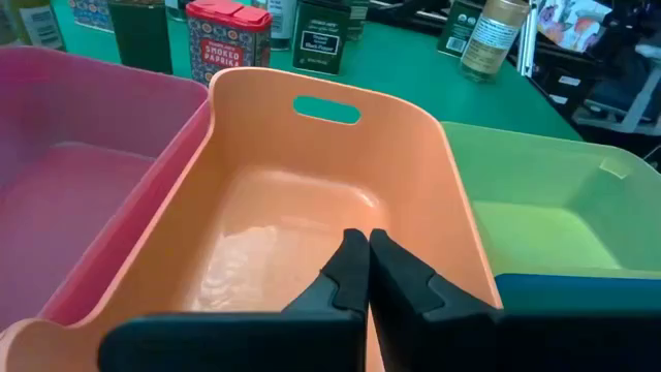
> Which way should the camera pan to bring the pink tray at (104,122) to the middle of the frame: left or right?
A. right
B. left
B. left
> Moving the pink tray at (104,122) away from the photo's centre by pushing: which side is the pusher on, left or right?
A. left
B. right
B. right
